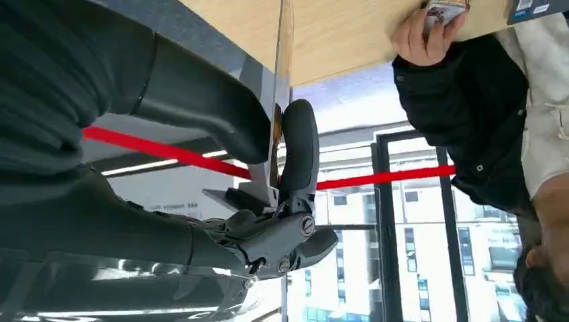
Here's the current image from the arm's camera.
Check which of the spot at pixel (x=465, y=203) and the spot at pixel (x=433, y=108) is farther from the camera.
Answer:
The spot at pixel (x=465, y=203).
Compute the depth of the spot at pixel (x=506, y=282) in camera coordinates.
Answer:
2.68 metres.
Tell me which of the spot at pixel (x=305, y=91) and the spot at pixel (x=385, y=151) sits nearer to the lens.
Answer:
The spot at pixel (x=305, y=91).
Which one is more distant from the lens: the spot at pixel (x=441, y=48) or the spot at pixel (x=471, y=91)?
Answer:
The spot at pixel (x=471, y=91).
